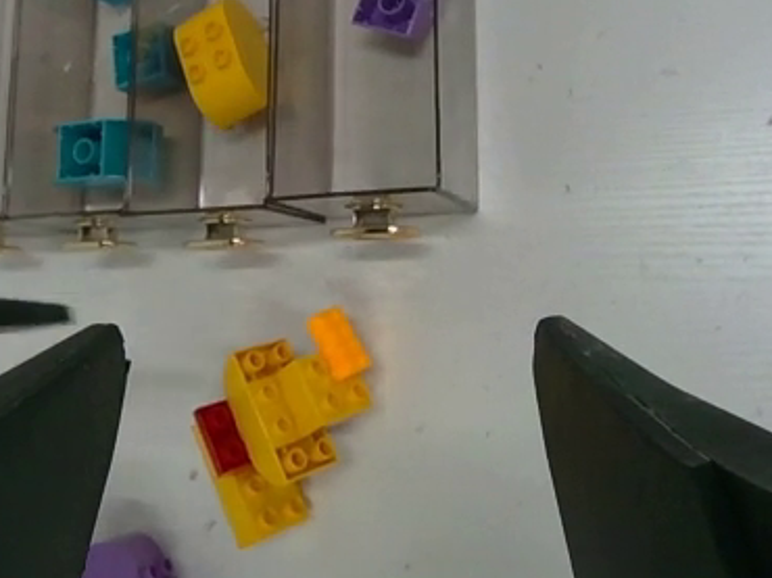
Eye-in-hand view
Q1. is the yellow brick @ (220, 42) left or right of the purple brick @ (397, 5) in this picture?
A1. Left.

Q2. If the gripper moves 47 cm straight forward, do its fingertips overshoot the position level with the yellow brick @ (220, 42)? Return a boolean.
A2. True

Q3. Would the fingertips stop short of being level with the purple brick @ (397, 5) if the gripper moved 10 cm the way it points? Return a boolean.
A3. True

